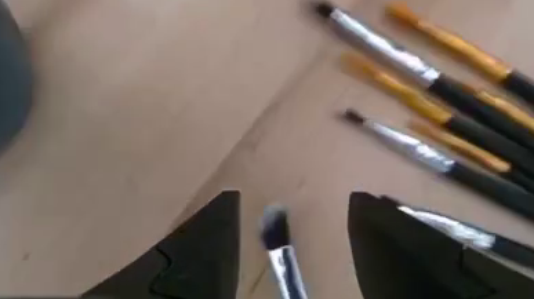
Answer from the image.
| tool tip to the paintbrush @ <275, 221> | 0.033 m |
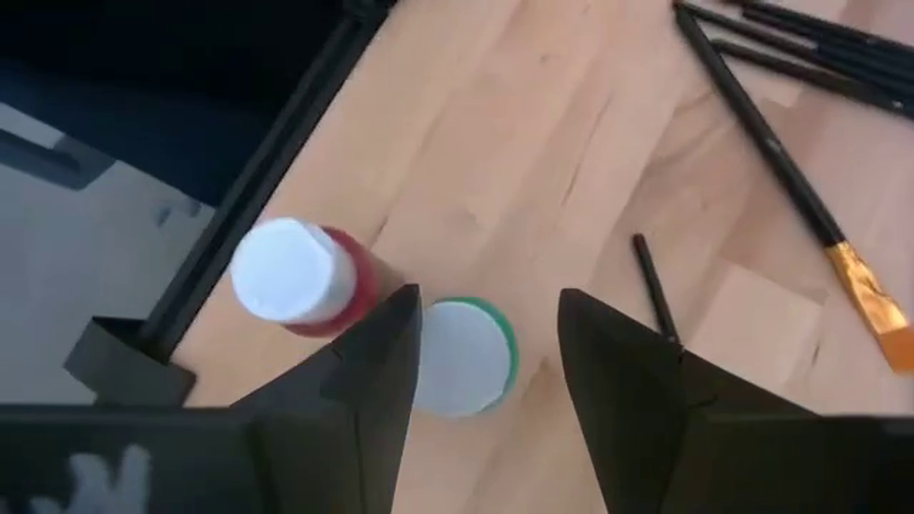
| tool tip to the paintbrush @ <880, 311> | 0.186 m |
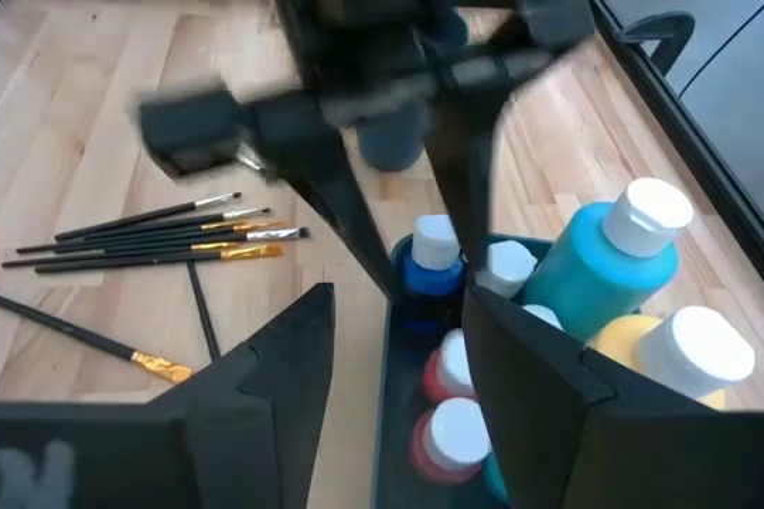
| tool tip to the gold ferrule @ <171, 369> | 0.235 m |
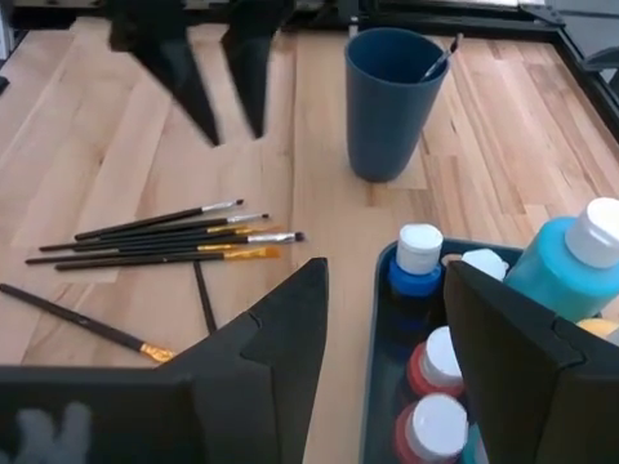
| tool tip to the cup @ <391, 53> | 0.321 m |
